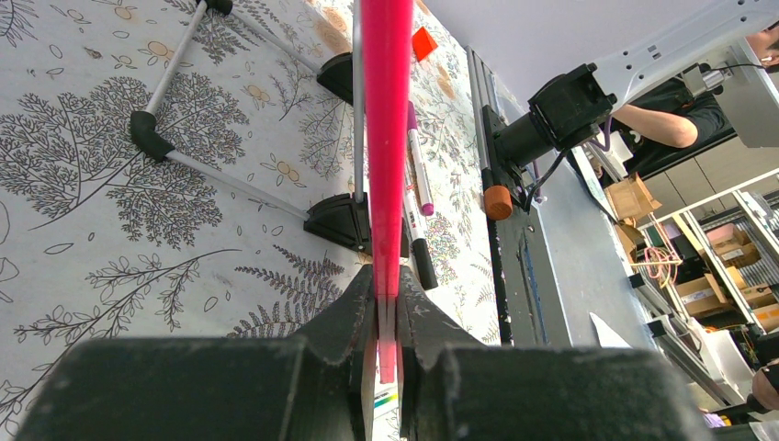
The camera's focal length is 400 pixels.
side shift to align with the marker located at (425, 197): 3.3 cm to the right
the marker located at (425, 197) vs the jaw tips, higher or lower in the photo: higher
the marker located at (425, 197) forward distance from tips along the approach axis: 16.3 cm
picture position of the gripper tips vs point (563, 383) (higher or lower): higher
